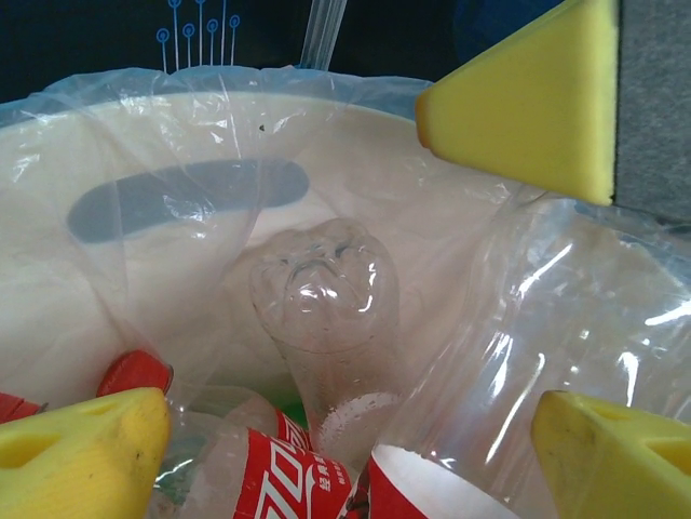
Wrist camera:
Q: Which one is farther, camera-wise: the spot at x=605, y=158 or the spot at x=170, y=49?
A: spot at x=170, y=49
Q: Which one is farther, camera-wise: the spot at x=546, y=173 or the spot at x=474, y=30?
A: spot at x=474, y=30
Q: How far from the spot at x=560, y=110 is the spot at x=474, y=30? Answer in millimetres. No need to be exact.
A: 574
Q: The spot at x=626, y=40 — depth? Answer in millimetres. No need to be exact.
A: 65
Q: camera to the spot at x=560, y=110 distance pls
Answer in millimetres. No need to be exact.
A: 73
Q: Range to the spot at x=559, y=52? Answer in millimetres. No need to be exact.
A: 70
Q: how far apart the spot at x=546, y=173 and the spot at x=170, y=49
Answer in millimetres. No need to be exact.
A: 571
